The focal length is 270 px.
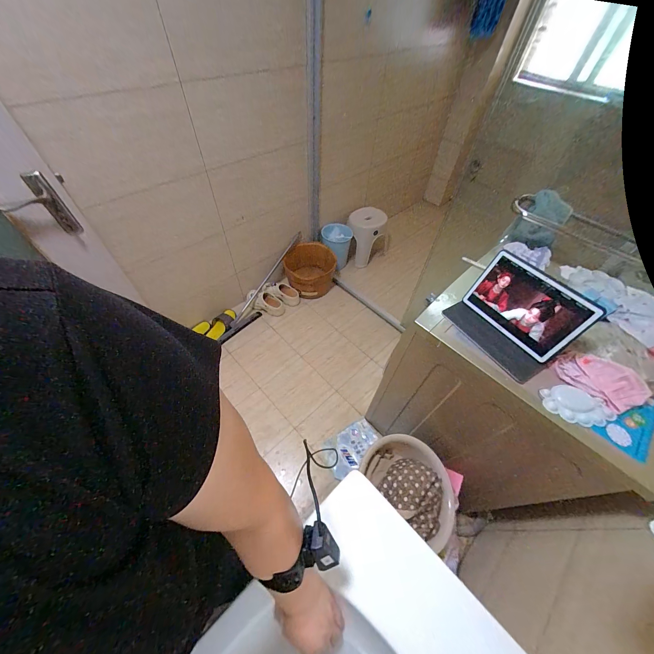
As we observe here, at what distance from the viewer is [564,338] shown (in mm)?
642

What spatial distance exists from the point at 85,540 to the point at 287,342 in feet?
5.073

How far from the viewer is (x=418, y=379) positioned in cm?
93.1

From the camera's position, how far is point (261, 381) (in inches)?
62.62

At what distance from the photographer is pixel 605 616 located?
536 mm

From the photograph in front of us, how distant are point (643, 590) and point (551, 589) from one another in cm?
24.3

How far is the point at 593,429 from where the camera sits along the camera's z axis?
610 mm

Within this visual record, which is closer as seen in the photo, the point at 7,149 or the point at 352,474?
the point at 352,474

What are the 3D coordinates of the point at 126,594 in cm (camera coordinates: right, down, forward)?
(-18.8, 25.1, 25.7)

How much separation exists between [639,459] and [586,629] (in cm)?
35.6

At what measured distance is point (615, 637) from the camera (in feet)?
1.636

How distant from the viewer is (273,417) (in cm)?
146.3

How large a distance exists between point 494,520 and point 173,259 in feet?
6.751

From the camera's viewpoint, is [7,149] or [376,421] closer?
[7,149]

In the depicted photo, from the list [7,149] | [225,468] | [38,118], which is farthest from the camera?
[38,118]

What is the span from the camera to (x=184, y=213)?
1463mm

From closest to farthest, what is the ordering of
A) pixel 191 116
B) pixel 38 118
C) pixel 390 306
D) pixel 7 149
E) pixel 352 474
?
pixel 352 474 < pixel 7 149 < pixel 38 118 < pixel 191 116 < pixel 390 306

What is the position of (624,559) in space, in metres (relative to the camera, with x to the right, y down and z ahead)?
(0.623, 0.487, 0.575)

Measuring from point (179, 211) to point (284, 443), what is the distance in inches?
52.21

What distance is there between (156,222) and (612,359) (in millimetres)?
1863

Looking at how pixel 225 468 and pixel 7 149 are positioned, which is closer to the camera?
pixel 225 468

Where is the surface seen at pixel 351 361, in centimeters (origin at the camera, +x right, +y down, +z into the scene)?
(15.4, 21.6, 169.1)

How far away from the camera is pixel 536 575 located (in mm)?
758
